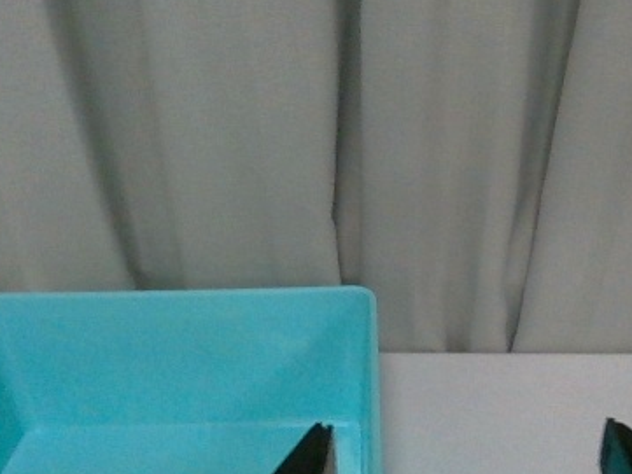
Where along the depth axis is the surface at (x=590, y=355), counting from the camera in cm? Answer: 51.7 cm.
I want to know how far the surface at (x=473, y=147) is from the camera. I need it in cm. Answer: 43.2 cm.
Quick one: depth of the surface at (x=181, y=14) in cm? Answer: 40.6 cm.
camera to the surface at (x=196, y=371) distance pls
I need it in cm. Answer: 45.1 cm.
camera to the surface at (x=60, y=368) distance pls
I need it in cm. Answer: 45.6 cm.
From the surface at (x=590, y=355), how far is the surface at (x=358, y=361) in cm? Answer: 20.2 cm.
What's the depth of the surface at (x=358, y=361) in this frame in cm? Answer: 43.8 cm.
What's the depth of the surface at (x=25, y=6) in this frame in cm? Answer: 40.2 cm.
